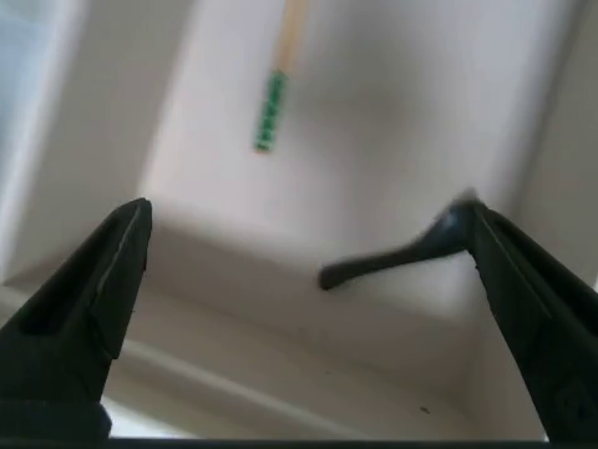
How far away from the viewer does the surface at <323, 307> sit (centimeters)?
37.1 cm

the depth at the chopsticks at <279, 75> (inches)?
14.7 in

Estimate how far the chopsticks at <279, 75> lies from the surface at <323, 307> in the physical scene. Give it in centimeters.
21.6 cm

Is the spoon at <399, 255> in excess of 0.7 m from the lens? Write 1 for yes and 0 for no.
0

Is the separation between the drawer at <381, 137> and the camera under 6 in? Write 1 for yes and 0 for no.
0

